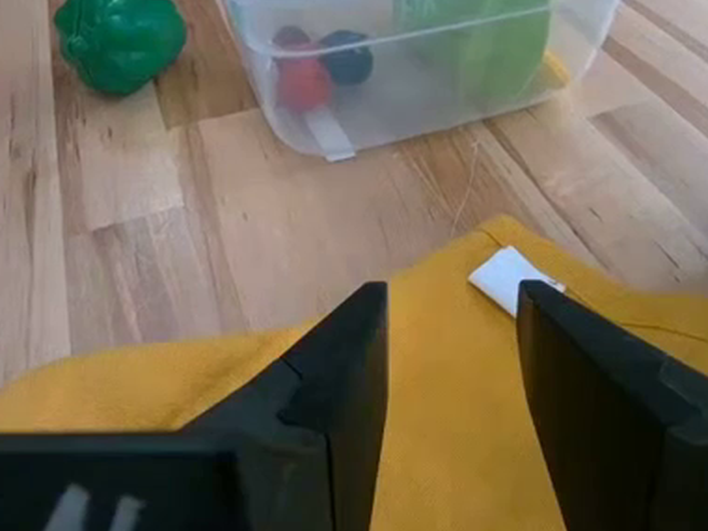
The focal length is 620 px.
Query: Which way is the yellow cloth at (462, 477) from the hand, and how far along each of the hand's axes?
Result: 0 inches right, 3 inches down, 1 inch forward
